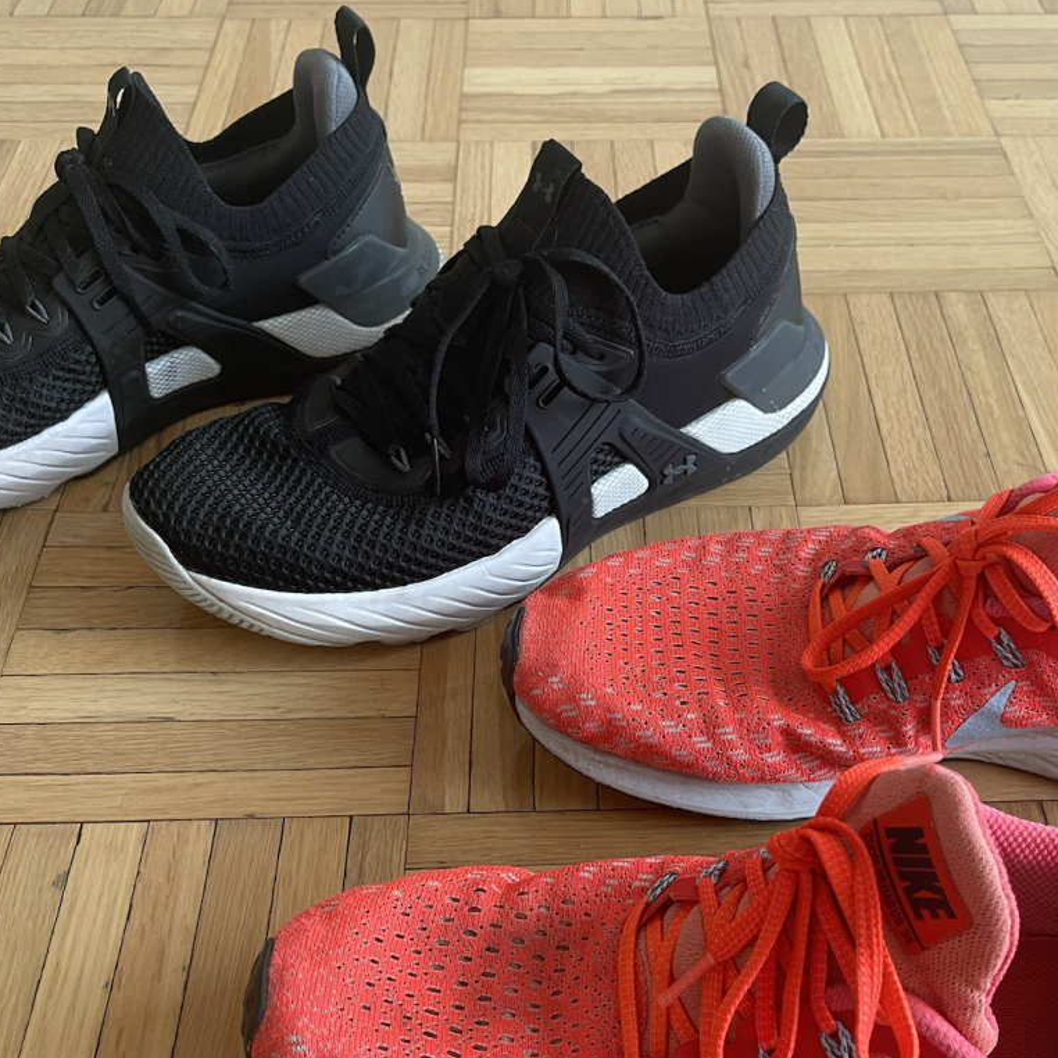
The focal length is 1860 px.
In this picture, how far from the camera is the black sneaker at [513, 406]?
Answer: 69.5 centimetres
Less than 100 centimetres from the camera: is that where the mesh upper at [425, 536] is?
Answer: Yep
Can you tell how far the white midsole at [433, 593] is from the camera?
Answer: 71.5 centimetres
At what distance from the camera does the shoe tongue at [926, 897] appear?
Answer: 53.2 centimetres
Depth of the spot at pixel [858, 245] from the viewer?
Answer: 93.9 centimetres
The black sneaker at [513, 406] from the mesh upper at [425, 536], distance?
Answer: 5.9 centimetres
